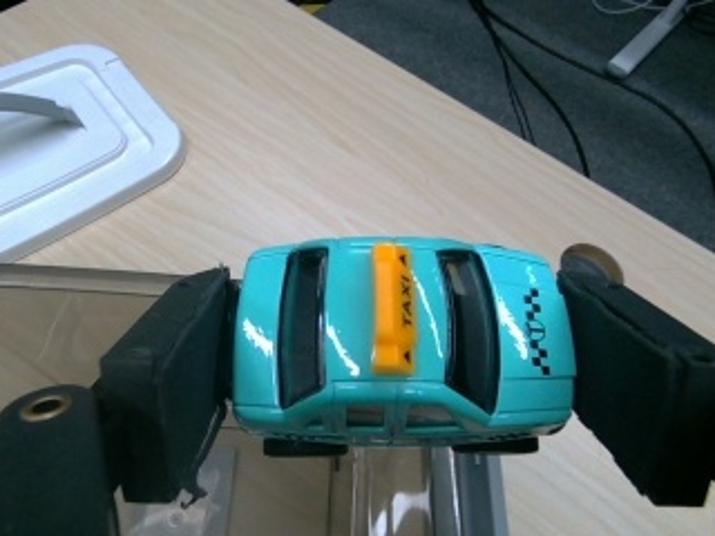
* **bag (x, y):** not in frame
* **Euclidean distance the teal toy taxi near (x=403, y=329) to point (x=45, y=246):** 33.6 centimeters
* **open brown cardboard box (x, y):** no open brown cardboard box in view
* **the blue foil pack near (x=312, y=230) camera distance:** not in the image
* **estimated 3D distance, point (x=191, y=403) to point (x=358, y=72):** 42.7 centimeters
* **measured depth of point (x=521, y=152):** 42.3 centimeters
